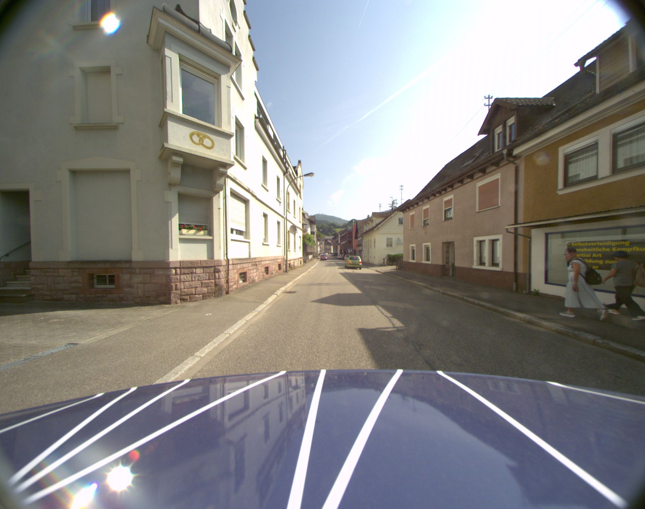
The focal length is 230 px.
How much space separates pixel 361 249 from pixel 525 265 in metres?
41.8

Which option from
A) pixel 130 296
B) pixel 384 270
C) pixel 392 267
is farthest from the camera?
pixel 392 267

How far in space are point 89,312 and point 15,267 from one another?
3.80 meters

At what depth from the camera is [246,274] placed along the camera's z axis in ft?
33.0

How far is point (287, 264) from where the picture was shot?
17994mm

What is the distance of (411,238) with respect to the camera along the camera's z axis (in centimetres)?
1898

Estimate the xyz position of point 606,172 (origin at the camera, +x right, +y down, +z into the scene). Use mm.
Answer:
(7434, -2221, 5951)

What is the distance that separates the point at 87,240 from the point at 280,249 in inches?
428

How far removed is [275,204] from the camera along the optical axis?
15.7m

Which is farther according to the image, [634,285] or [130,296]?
[130,296]

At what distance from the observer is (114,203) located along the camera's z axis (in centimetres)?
695

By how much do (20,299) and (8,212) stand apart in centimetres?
294

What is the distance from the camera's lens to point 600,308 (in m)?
4.93

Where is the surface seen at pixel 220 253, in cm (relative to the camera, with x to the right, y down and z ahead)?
(-359, -13, 790)

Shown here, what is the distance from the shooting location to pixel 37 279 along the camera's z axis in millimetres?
6890

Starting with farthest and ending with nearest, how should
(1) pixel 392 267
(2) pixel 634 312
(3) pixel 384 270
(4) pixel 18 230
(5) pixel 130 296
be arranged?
(1) pixel 392 267 > (3) pixel 384 270 > (4) pixel 18 230 > (5) pixel 130 296 > (2) pixel 634 312

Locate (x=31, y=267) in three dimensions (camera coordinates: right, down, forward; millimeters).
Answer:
(-10100, 366, 7836)

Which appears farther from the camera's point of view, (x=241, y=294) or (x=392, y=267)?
(x=392, y=267)

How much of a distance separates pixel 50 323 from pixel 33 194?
14.1 feet

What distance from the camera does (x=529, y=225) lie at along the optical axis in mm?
8147

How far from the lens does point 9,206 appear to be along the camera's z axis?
23.9 feet

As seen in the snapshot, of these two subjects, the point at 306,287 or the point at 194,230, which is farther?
the point at 306,287

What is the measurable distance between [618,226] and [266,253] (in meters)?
13.3
